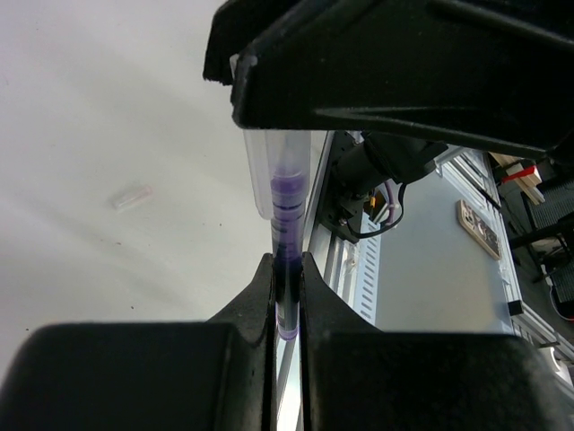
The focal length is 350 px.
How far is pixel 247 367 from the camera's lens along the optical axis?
49mm

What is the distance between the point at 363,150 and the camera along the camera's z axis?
459 mm

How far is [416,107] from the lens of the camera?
72mm

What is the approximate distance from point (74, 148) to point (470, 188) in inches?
33.69

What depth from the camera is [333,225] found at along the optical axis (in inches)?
17.47

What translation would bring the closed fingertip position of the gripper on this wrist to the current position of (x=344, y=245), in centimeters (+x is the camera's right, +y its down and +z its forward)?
(6.9, 1.8, 30.4)

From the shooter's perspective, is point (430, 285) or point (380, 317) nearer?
point (380, 317)

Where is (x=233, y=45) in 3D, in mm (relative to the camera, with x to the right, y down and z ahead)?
(-11, -32, 64)

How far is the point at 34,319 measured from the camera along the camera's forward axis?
222mm

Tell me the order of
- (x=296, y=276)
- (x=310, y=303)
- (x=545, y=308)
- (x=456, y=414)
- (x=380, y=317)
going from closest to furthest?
1. (x=456, y=414)
2. (x=310, y=303)
3. (x=296, y=276)
4. (x=380, y=317)
5. (x=545, y=308)

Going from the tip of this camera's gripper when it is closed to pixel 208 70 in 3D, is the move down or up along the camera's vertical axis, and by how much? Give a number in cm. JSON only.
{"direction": "up", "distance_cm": 4.6}

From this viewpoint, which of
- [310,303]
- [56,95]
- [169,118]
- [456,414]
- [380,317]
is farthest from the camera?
[380,317]

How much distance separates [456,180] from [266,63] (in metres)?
0.88

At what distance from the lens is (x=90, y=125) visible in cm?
30.3

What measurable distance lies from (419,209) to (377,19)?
62.4cm

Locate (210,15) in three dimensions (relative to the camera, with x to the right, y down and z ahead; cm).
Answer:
(-11.4, -27.9, 48.4)

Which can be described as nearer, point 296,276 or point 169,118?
point 296,276

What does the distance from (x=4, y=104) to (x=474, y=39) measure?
0.33m

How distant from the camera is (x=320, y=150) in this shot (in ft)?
1.70

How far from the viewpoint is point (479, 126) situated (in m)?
0.08

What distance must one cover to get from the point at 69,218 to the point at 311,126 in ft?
0.86

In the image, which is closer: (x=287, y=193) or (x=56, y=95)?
(x=287, y=193)

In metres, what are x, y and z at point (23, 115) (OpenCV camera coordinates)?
(-0.209, -0.079, 0.271)

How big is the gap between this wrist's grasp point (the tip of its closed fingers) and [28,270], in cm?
19.3

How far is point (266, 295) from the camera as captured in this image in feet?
0.32

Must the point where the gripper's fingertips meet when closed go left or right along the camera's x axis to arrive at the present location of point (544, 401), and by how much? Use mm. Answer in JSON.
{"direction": "right", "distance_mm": 26}

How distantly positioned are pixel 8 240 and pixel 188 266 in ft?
0.42
